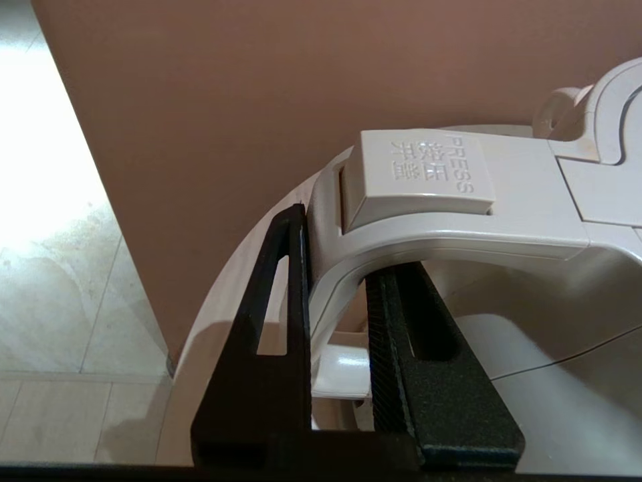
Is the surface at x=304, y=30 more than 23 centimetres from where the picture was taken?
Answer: Yes
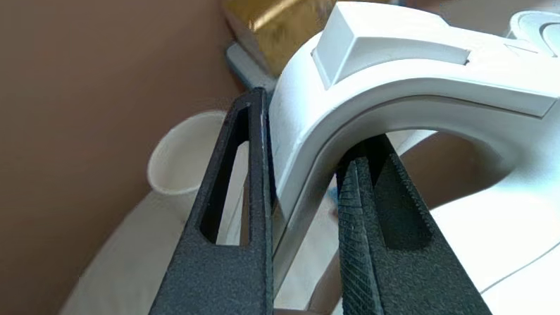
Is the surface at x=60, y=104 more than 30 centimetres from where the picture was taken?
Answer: Yes
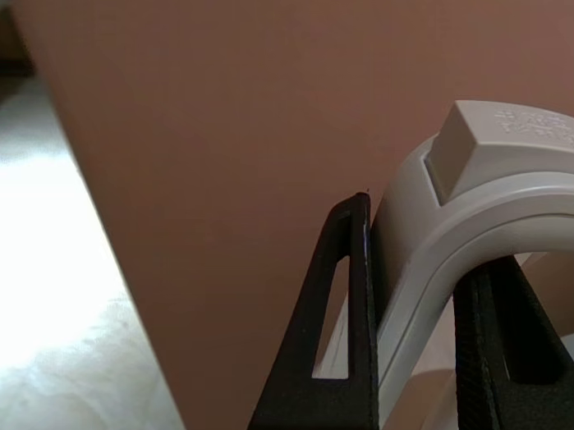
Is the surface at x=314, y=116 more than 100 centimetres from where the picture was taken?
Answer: No
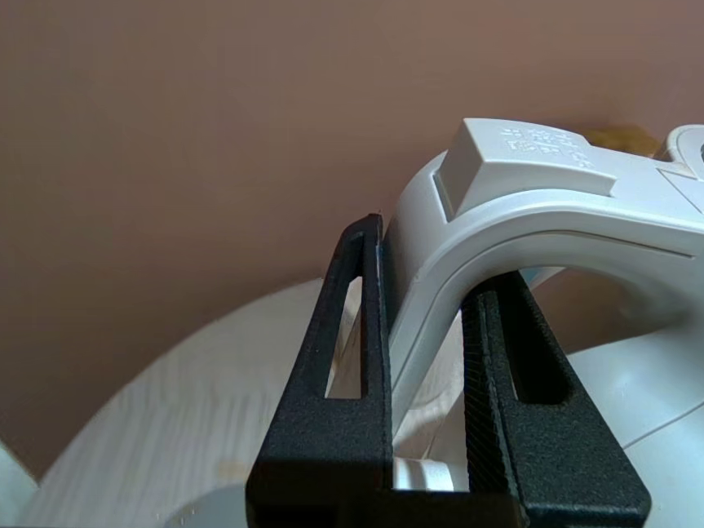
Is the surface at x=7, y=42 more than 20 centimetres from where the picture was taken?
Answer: Yes
